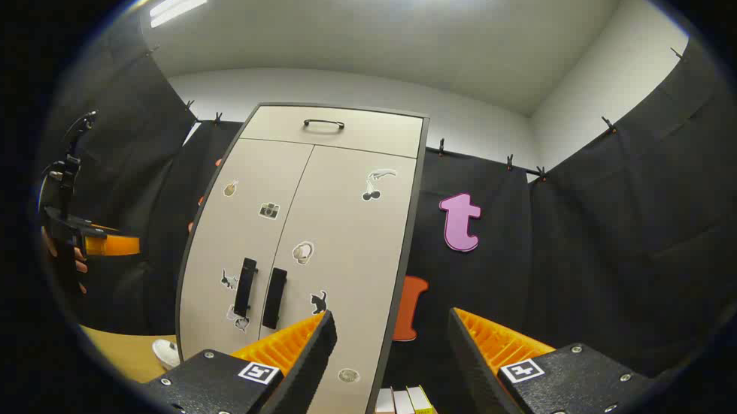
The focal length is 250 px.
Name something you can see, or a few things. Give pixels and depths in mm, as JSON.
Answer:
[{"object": "shut cabinet", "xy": [329, 241], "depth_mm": 485}]

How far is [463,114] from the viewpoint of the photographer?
6.941 feet

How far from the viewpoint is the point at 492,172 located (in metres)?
1.113

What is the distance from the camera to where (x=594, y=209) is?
614 millimetres

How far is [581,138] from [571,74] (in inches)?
36.00

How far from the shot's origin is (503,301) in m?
0.788

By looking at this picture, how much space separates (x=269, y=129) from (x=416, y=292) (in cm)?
80.0

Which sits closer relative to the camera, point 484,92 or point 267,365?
point 267,365

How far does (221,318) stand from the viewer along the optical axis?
416mm

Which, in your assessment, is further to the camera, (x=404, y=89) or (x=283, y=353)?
(x=404, y=89)

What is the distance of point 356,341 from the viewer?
1.295 ft

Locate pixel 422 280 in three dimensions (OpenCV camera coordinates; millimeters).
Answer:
(199, 319, 865)

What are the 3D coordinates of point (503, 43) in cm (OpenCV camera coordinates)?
(114.6, -165.7, 140.5)

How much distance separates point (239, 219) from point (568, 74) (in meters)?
2.801

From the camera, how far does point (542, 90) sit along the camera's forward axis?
5.697 feet

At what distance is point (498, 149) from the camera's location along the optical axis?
1950 millimetres

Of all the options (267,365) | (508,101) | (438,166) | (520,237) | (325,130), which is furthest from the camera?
(508,101)

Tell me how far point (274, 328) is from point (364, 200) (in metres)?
0.359
